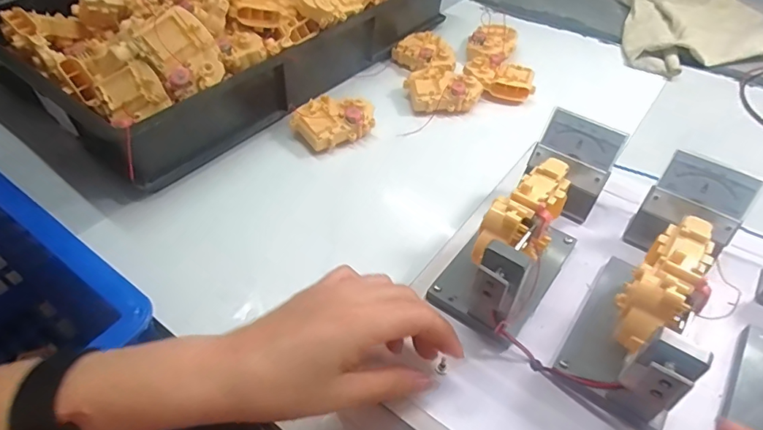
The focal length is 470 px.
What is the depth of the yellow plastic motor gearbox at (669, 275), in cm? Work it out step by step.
Edges: (710, 222), (623, 346)
Real span ≈ 9.3 cm
Span in pixels = √((710 − 623)² + (346 − 222)²) = 151 px
Depth = focal length × real span / span in pixels = 470 × 9.3 / 151 = 28.9 cm
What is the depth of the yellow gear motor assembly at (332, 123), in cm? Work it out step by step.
Edges: (292, 130), (372, 104)
Real span ≈ 10.5 cm
Span in pixels = √((372 − 292)² + (130 − 104)²) = 84 px
Depth = focal length × real span / span in pixels = 470 × 10.5 / 84 = 58.8 cm
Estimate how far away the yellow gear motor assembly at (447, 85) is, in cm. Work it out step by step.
Edges: (403, 87), (483, 87)
Real span ≈ 10.9 cm
Span in pixels = 483 − 403 = 80 px
Depth = focal length × real span / span in pixels = 470 × 10.9 / 80 = 64.0 cm
